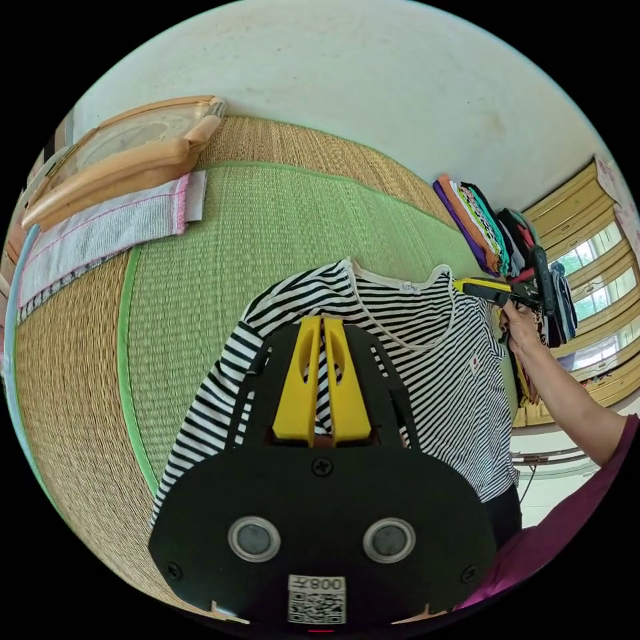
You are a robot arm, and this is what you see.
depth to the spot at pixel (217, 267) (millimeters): 207
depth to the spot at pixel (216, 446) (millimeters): 146
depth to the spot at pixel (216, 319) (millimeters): 192
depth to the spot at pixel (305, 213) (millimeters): 295
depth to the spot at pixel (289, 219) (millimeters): 277
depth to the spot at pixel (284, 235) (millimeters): 263
